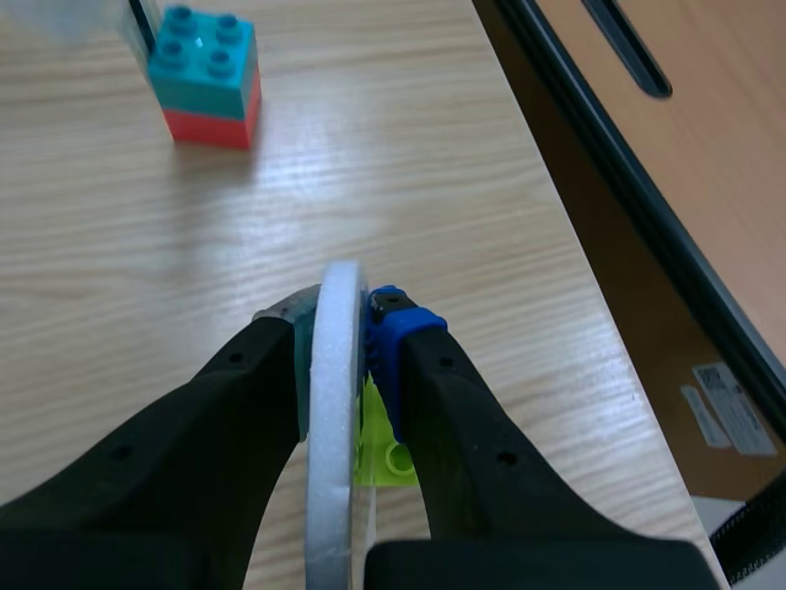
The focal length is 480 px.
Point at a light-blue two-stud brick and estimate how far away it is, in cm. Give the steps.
Pixel: (203, 60)
Edge pixels: (152, 53), (255, 72)
Span in the image = √((255 − 152)² + (72 − 53)²) = 105 px
Real span ≈ 3.6 cm
Distance = focal length × real span / span in the image = 480 × 3.6 / 105 = 16.5 cm
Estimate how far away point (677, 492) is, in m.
0.201
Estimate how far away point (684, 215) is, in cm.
26.0
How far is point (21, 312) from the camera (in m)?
0.169
